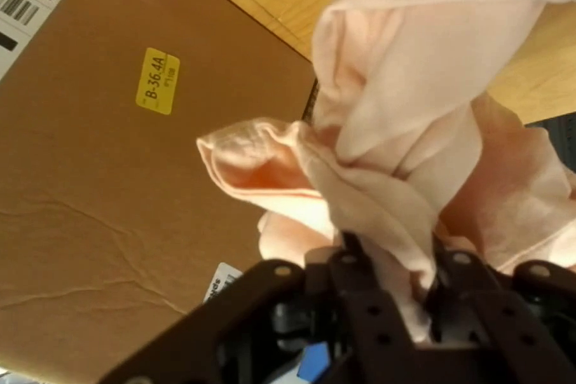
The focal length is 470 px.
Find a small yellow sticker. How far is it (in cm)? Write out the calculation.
Location: (157, 81)
Opposite edges: (138, 77), (177, 85)
Apparent span = √((177 − 138)² + (85 − 77)²) = 40 px
Physical span ≈ 2.8 cm
Depth = focal length × physical span ÷ apparent span = 470 × 2.8 ÷ 40 = 32.9 cm
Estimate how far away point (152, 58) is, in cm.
34.3
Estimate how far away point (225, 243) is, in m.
0.34
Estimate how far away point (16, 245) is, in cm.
26.5
